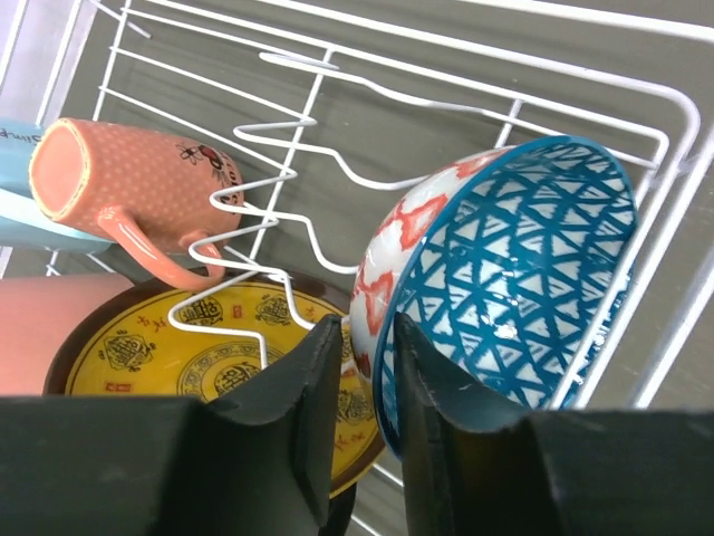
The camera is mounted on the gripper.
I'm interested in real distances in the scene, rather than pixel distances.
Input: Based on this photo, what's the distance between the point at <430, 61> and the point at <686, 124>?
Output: 12.9 cm
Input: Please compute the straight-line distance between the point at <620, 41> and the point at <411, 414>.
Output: 22.1 cm
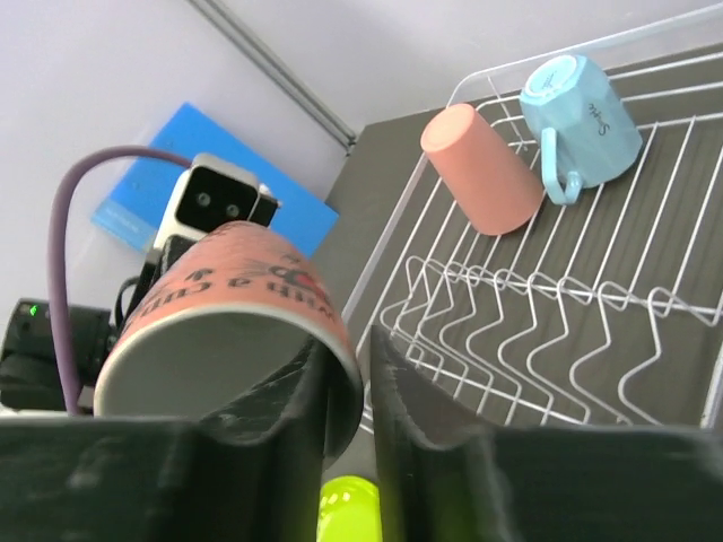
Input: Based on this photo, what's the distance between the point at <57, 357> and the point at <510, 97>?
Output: 61.0 cm
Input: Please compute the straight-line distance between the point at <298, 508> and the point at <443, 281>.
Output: 48.2 cm
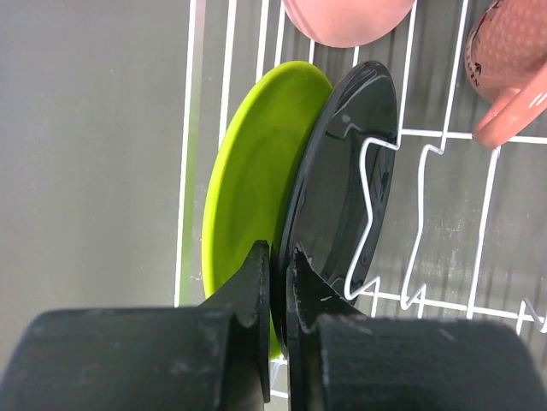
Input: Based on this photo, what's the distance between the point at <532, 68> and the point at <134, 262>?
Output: 29.4 cm
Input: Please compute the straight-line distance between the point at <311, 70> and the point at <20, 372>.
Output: 15.4 cm
